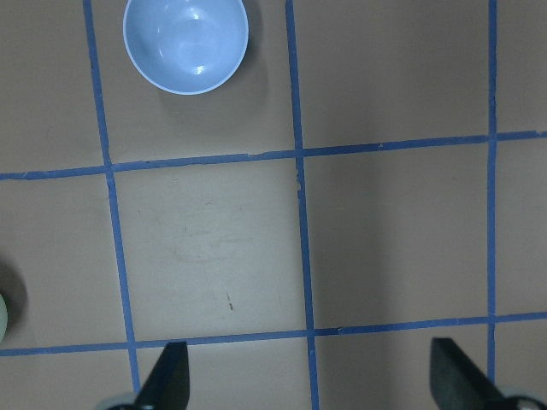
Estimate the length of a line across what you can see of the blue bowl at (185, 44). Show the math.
Real size ≈ 13.0 cm
Edge pixels: (126, 47), (246, 47)
Size in the image = 246 - 126 = 120 px
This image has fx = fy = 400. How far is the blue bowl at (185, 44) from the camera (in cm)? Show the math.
Depth = focal length × real size / size in the image = 400 × 13.0 / 120 = 43.3 cm
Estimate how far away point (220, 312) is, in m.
0.530
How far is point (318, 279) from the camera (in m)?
0.523
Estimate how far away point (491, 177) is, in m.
0.503
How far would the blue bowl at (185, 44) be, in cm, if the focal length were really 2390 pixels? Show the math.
Depth = focal length × real size / size in the image = 2390 × 13.0 / 120 = 258.9 cm
